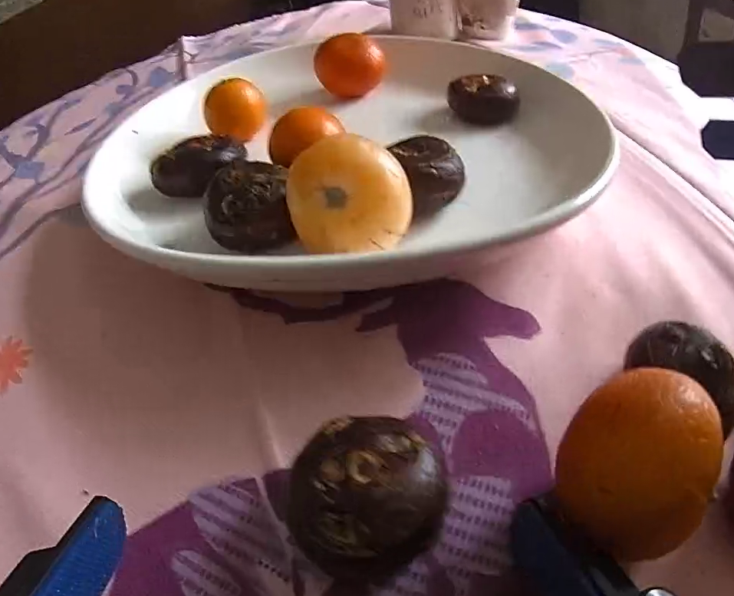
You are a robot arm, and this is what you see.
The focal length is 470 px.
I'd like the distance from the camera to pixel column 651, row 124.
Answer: 10.5 inches.
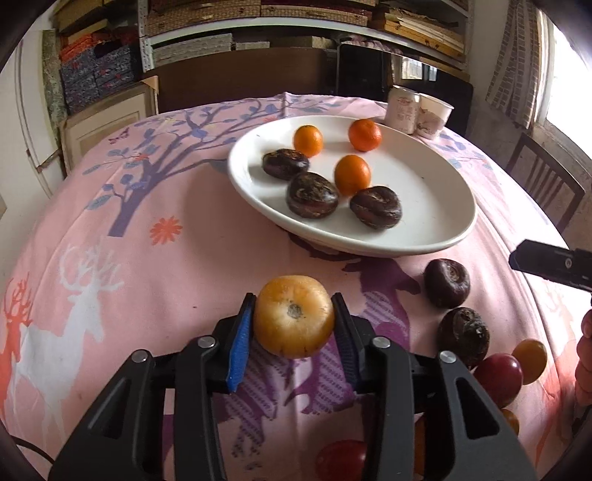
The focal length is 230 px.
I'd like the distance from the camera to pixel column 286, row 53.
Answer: 30.9 inches.
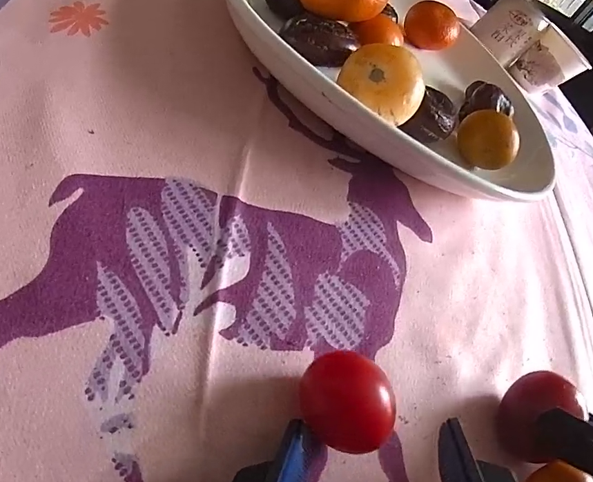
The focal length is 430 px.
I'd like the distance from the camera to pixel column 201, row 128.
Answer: 6.7 inches.
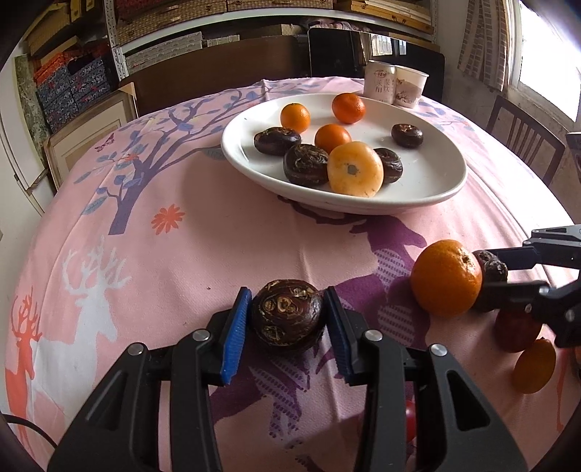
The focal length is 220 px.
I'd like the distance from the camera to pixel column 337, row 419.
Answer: 3.3 inches.
